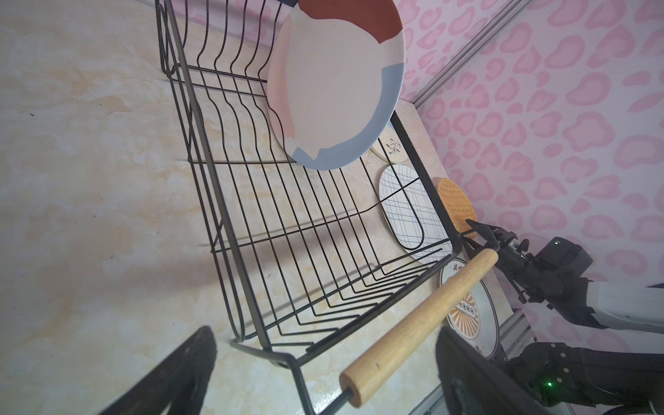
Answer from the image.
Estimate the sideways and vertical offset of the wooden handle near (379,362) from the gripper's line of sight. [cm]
right by 3.5, down by 5.3

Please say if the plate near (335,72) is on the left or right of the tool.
right

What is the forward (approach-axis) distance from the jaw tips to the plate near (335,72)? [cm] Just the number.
33.9

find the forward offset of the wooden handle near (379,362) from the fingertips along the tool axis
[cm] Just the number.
2.4

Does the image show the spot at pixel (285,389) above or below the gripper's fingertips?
below

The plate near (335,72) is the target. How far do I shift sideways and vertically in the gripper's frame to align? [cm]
right by 2.4, up by 10.1

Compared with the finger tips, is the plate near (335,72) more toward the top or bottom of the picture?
top

